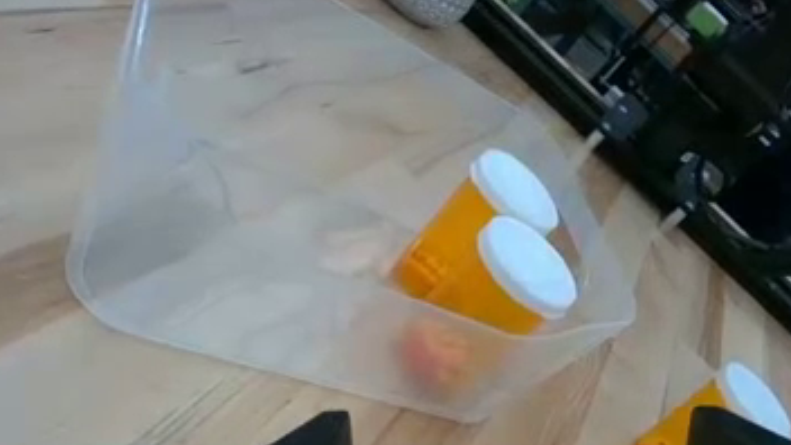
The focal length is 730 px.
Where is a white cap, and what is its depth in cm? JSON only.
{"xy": [524, 261], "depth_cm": 27.8}
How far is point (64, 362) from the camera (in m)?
0.210
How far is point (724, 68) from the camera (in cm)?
62.4
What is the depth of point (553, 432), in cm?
34.7
